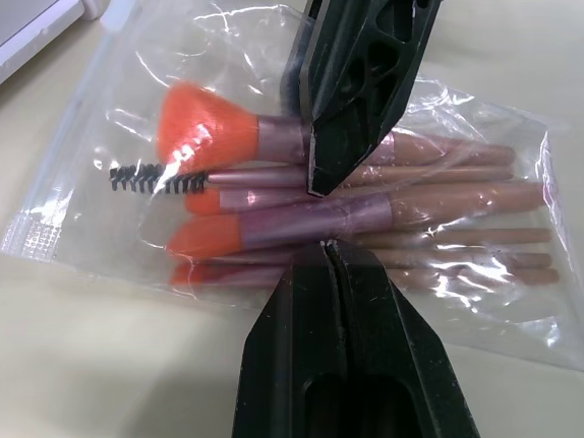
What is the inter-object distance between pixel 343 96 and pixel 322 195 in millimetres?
25

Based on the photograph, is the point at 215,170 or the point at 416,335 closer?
the point at 416,335

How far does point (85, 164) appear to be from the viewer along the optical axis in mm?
111

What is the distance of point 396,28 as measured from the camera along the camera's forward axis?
91 millimetres

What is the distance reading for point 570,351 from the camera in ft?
0.34

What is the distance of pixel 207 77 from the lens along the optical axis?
0.12 metres

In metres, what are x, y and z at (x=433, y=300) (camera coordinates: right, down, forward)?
(0.037, 0.021, 0.103)

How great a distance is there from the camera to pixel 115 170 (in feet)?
0.36

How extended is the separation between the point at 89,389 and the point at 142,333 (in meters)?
0.02

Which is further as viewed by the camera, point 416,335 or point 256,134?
point 256,134

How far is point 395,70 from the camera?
93 millimetres

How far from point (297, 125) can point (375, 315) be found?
5.7cm

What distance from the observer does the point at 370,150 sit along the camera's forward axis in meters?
0.10

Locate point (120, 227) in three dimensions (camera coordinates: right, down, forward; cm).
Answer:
(-4.5, 0.2, 10.4)

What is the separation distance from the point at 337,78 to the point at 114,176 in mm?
65

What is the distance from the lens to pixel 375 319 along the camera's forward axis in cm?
6.4

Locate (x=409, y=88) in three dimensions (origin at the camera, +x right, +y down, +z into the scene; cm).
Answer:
(2.9, -3.2, 9.9)

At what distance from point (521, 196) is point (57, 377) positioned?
13.5 centimetres

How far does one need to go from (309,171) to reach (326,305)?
43 mm

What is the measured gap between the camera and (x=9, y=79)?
5.76 inches

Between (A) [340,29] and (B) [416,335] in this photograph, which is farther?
(A) [340,29]
